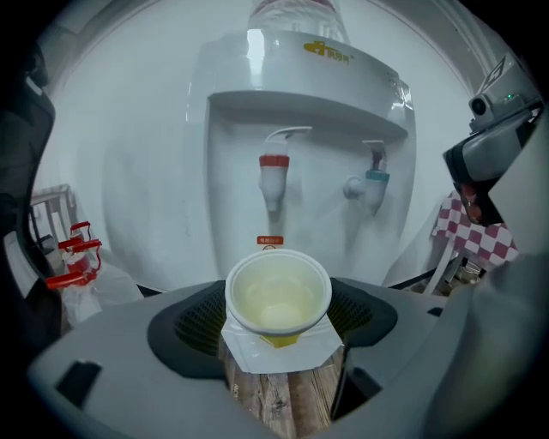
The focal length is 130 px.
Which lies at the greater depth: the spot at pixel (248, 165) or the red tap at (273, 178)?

I'd go with the spot at pixel (248, 165).

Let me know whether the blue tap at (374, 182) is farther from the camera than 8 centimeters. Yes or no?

Yes

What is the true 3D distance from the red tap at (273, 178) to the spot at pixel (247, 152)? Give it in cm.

It's about 4.7 centimeters.

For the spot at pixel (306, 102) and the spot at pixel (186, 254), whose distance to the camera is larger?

The more distant is the spot at pixel (186, 254).

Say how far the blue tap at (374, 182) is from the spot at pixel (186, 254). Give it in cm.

About 25.5 centimeters, straight-line.

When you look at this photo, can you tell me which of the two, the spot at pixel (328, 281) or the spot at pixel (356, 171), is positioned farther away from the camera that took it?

That would be the spot at pixel (356, 171).

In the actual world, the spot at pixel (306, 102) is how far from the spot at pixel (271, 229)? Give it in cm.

Approximately 13.8 centimeters.

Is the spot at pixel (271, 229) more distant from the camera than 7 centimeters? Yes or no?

Yes

